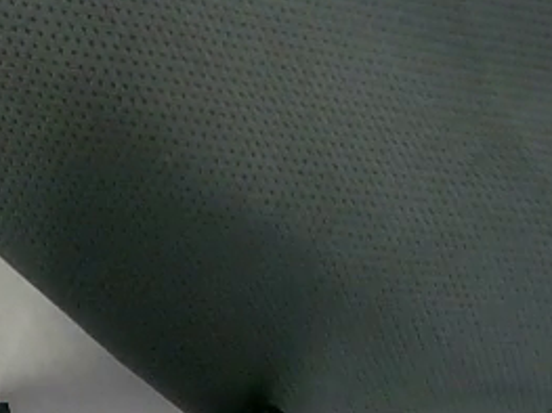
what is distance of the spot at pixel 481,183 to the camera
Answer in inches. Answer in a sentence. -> Along the camera's viewing axis, the spot at pixel 481,183 is 5.7 in out.
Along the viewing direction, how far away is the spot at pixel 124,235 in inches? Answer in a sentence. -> The range from the camera to the spot at pixel 124,235 is 5.2 in.
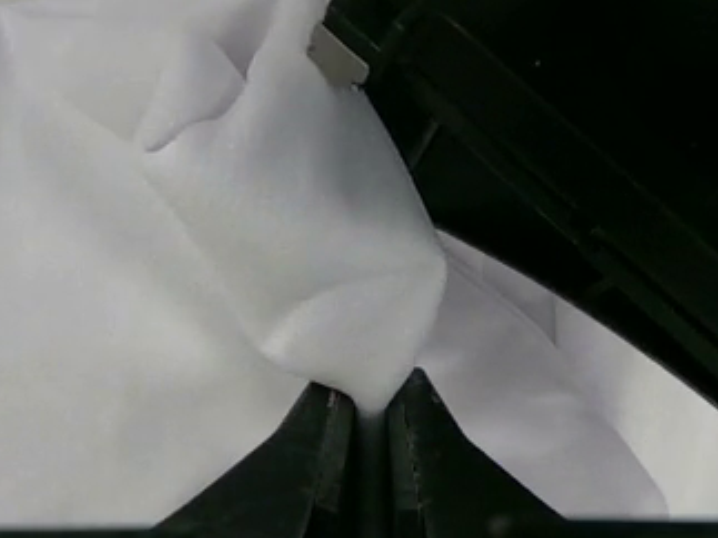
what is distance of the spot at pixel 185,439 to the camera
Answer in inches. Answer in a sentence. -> Along the camera's viewing axis, the spot at pixel 185,439 is 7.6 in out.
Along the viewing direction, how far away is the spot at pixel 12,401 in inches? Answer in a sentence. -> The range from the camera to the spot at pixel 12,401 is 7.7 in.
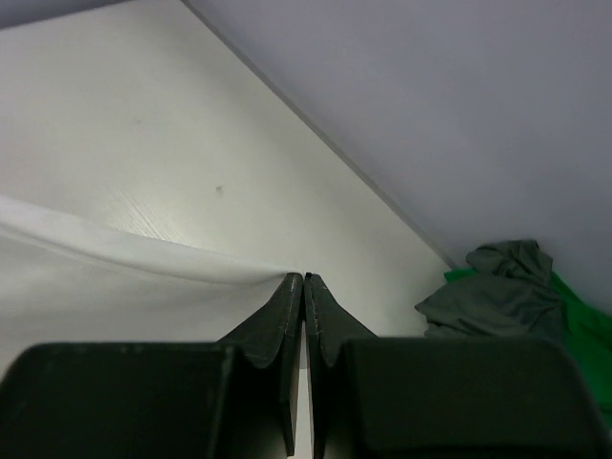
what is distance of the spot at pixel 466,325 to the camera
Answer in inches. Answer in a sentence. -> Along the camera's viewing axis, the spot at pixel 466,325 is 21.1 in out.
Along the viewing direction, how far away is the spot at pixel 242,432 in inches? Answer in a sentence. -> The range from the camera to the spot at pixel 242,432 is 1.4 in.
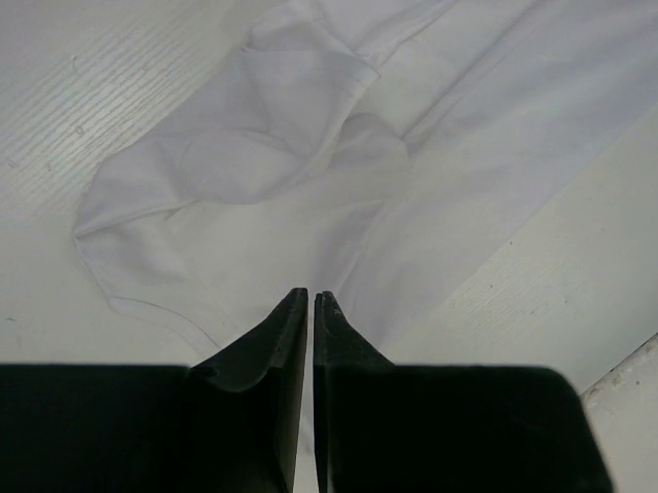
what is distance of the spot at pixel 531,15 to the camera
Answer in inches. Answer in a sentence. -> Along the camera's viewing axis, the spot at pixel 531,15 is 11.3 in out.
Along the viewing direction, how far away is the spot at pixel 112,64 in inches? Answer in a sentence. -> The range from the camera to the spot at pixel 112,64 is 9.4 in.
